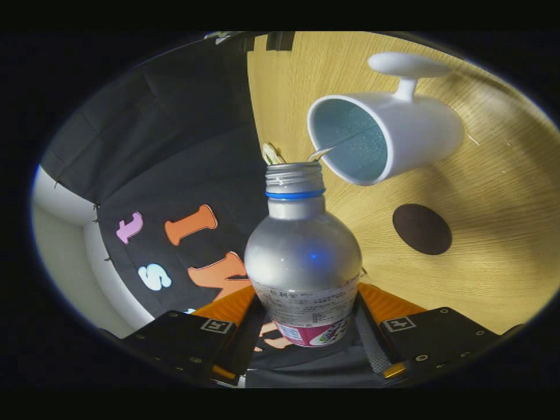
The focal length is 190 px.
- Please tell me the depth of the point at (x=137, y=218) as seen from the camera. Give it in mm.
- About 788 mm.
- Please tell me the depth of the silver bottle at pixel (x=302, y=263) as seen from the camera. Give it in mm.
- About 77 mm.
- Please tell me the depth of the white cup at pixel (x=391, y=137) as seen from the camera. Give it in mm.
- About 70 mm.
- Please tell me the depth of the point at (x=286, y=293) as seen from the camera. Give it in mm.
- About 79 mm.
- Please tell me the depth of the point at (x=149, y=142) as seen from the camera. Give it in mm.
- About 648 mm.
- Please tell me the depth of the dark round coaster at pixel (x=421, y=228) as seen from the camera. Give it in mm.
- About 180 mm.
